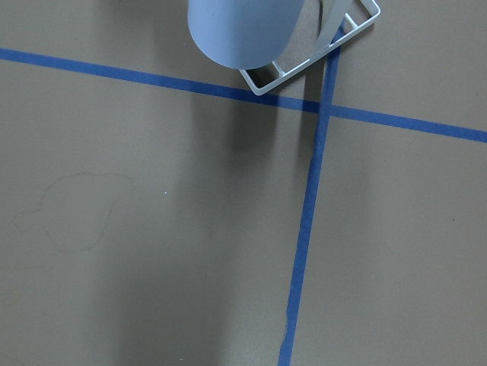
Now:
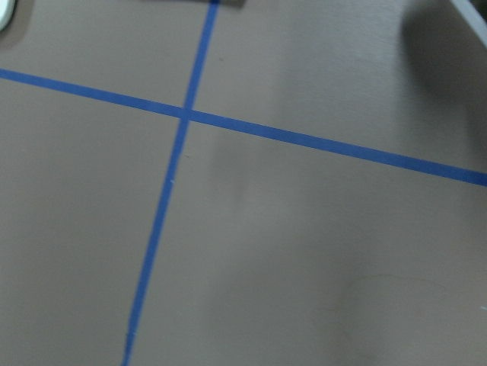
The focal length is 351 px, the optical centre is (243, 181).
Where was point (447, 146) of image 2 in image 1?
[158, 55]
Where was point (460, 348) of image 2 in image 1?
[181, 236]
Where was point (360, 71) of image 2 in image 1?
out of view
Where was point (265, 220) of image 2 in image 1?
out of view
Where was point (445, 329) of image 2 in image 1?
[167, 222]
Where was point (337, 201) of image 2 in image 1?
[60, 111]
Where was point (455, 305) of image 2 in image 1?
[174, 198]
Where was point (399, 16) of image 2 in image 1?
out of view
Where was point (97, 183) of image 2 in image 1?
out of view
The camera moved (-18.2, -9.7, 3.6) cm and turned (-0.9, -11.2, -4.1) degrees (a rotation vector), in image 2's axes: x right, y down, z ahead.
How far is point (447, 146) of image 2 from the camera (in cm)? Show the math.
Same point in image 1: (158, 55)
Lens distortion: small
Corrected for the turn = (158, 55) rotated by (0.9, 11.2, 4.1) degrees = (237, 49)
Parallax in x = 237 − 447 = -210 px
Pixels from centre = 237 − 243 = -6 px
Depth = (focal length × move right − pixels from centre × move ahead) / parallax = (351 × (-18.2) − (-6) × 3.6) / (-210) = (-6388.2 − (-21.6)) / (-210) = -6366.6 / (-210) = 30.3 cm
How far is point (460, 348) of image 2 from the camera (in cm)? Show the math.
Same point in image 1: (181, 236)
Lens distortion: small
Corrected for the turn = (181, 236) rotated by (0.9, 11.2, 4.1) degrees = (247, 227)
Parallax in x = 247 − 460 = -213 px
Pixels from centre = 247 − 243 = 4 px
Depth = (focal length × move right − pixels from centre × move ahead) / parallax = (351 × (-18.2) − 4 × 3.6) / (-213) = (-6388.2 − 14.4) / (-213) = -6402.6 / (-213) = 30.1 cm
